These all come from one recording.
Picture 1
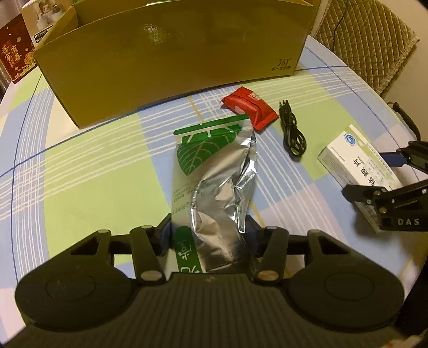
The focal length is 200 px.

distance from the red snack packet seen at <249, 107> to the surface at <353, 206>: 6.7 inches
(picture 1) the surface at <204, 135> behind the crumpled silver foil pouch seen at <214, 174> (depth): 0.9 inches
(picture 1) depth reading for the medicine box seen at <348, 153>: 7.3 inches
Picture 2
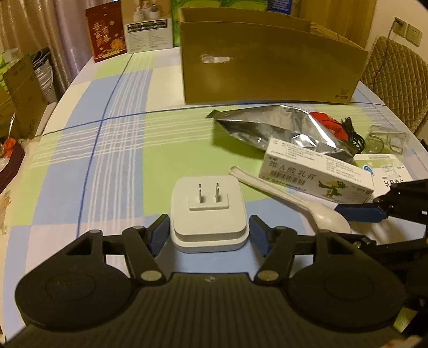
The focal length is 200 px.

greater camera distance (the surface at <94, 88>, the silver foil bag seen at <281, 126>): the surface at <94, 88>
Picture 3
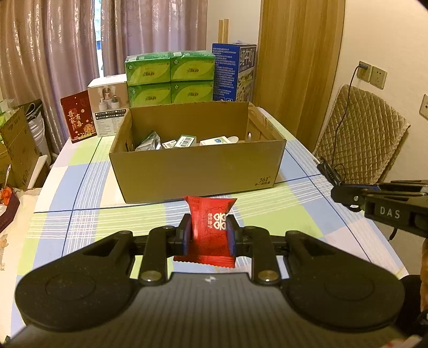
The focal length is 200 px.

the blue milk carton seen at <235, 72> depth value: 22.6 inches
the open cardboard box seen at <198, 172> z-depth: 15.0 inches
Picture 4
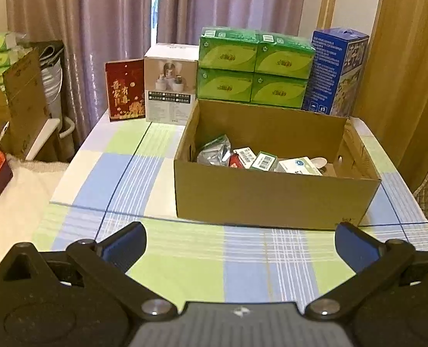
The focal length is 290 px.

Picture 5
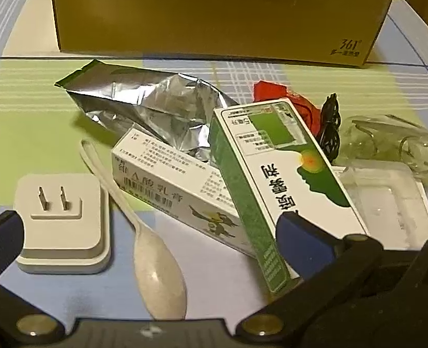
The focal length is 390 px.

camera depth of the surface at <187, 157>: 9.9 inches
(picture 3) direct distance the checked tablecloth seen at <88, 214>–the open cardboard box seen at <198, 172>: 10.2 inches
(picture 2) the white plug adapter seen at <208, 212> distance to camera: 5.6 inches
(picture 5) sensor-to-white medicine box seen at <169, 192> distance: 9.7 inches
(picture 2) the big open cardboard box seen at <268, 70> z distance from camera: 10.4 inches
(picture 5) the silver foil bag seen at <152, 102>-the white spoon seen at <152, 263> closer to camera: the white spoon
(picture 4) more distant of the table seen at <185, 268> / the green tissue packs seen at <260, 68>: the green tissue packs
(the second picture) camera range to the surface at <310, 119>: 8.4 inches
